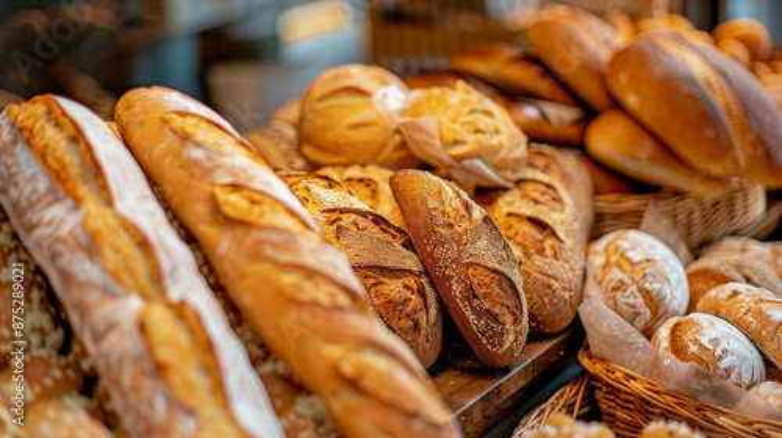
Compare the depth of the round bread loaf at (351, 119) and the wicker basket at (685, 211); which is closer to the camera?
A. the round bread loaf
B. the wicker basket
A

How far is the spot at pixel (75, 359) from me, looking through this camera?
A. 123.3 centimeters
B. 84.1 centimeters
B

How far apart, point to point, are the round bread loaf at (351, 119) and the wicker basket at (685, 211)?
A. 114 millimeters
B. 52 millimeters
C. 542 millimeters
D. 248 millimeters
C

